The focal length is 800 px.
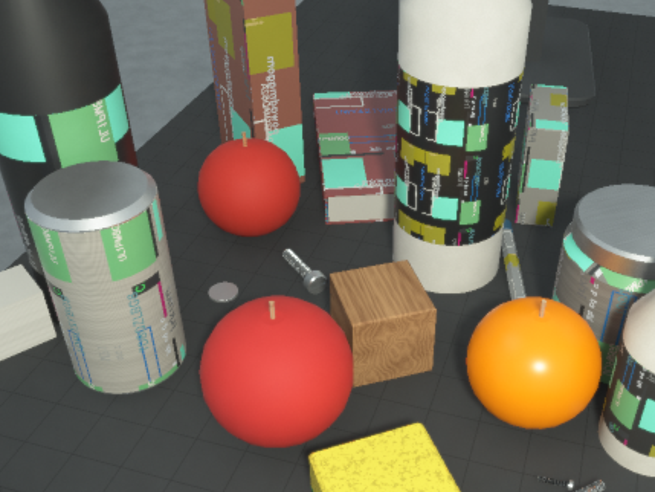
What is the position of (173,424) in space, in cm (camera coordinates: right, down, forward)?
(-8.6, 10.0, 45.5)

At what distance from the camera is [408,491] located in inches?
14.74

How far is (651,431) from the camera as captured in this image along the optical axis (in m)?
0.394

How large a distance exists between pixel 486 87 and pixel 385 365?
0.559 ft

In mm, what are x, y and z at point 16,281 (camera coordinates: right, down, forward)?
(-189, 22, 505)

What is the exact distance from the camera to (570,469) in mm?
418

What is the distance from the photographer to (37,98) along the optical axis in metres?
0.429

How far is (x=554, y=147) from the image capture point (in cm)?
56.4

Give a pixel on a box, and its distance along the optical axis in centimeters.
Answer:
(252, 46), 58.1 centimeters

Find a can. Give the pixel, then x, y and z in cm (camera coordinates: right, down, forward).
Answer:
(109,274), at (-11.1, 1.5, 42.1)

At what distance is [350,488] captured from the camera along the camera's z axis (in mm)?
377

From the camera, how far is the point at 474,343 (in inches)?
16.99

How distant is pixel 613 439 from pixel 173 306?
0.838 feet

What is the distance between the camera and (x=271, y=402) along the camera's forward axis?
394 millimetres
